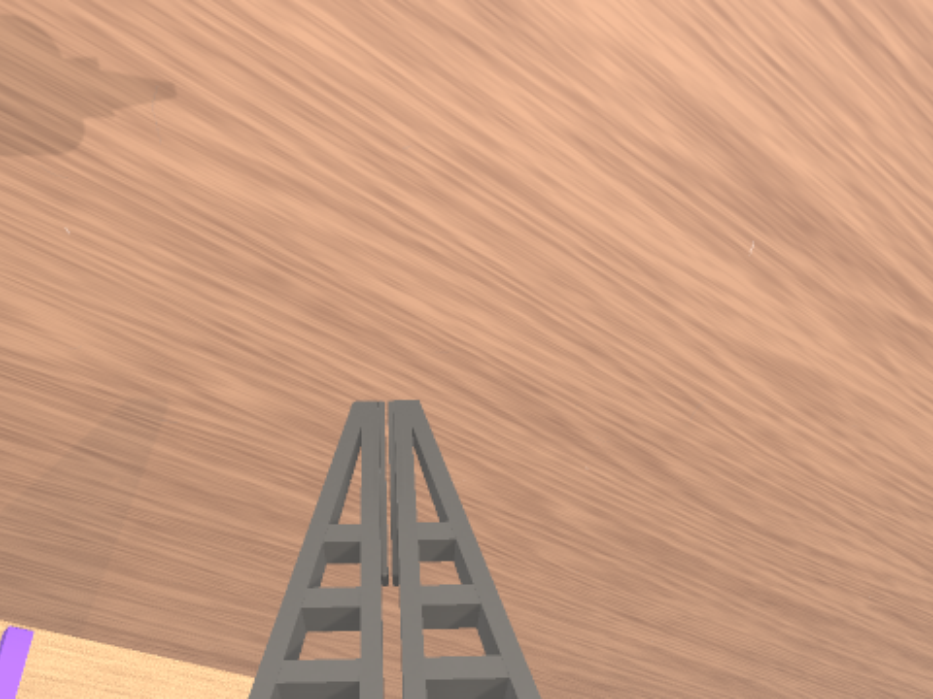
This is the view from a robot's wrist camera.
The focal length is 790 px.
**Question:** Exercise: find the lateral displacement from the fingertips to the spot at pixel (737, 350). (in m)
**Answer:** Around 0.141 metres to the right.

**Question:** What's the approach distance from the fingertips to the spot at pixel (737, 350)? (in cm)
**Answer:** Close to 11.5 centimetres.

